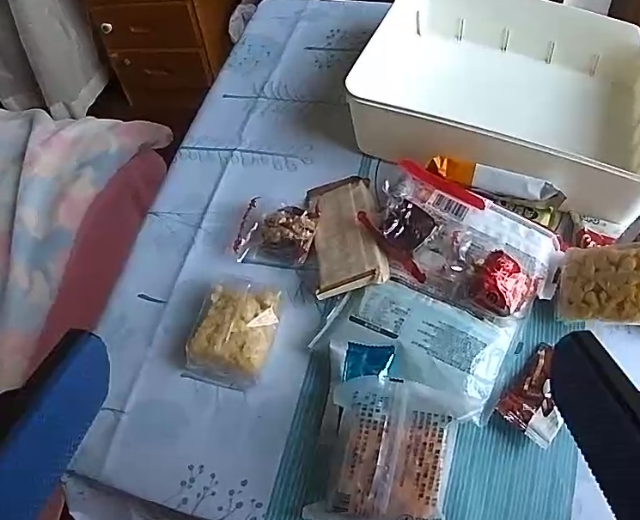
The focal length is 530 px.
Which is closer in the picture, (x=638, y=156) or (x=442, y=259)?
(x=442, y=259)

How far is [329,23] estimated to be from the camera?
2.186ft

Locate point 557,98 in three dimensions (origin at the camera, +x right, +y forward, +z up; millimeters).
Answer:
(282, 560, 183)

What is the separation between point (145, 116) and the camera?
156.0 cm

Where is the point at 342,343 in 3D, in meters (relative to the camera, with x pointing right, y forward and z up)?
(0.017, 0.418, -0.066)

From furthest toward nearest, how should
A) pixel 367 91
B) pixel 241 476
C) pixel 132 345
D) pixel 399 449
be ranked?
pixel 367 91, pixel 132 345, pixel 241 476, pixel 399 449

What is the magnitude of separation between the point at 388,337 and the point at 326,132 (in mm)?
254

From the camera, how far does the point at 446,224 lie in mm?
440

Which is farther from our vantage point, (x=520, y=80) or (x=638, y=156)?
(x=520, y=80)

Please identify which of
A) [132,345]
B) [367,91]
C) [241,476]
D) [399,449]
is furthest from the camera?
[367,91]

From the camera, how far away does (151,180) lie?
2.793ft

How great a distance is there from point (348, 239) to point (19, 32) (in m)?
1.309

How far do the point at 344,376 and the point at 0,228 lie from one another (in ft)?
1.886

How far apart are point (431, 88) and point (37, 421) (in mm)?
575

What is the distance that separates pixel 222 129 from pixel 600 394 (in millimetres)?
544

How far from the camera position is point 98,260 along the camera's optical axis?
73.7cm

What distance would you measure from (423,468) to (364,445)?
0.044 m

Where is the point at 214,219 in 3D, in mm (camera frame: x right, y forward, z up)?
(-104, 517, 39)

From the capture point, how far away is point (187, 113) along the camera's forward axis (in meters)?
1.539

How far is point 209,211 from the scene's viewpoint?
52.3 centimetres

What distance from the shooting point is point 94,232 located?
72.0 centimetres

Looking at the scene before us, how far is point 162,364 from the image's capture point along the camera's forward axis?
1.454 feet
